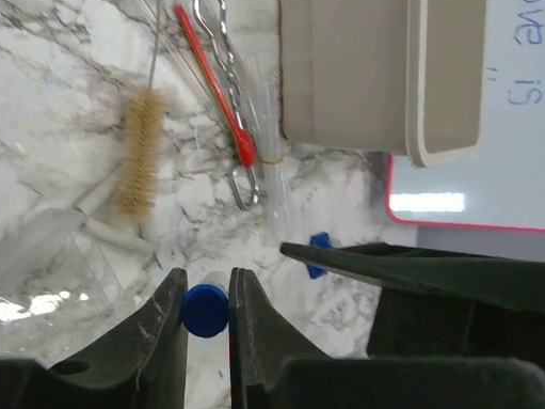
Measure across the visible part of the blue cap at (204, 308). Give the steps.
Physical span: about 1.4 cm
Endpoints: (204, 284), (204, 337)
Span in the image = 337 - 284 = 53 px
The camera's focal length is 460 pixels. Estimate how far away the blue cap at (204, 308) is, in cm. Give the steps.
Distance = focal length * physical span / span in the image = 460 * 1.4 / 53 = 12.2 cm
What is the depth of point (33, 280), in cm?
27.9
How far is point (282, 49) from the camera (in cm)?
44.6
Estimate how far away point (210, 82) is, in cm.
37.2
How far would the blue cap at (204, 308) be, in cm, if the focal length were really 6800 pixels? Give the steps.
Distance = focal length * physical span / span in the image = 6800 * 1.4 / 53 = 179.6 cm
